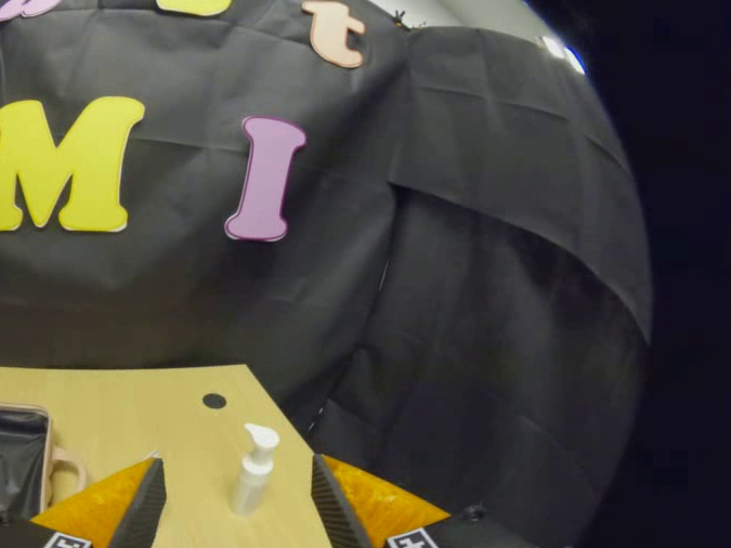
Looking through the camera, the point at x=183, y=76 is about 0.53m away.
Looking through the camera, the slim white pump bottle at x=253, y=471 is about 0.36m away.
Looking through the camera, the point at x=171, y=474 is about 0.39m away.
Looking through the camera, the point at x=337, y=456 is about 1.02m away.
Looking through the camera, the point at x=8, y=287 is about 0.38m away.
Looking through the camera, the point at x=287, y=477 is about 0.49m away.
